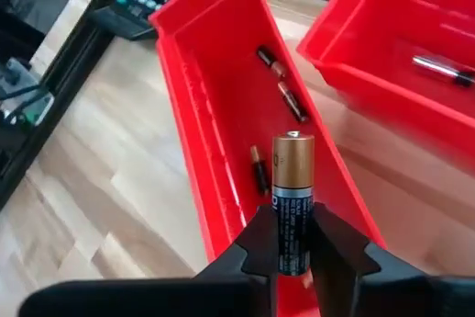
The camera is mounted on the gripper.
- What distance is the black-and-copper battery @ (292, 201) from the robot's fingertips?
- 2 centimetres
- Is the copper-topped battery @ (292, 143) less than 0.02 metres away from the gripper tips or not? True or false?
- false
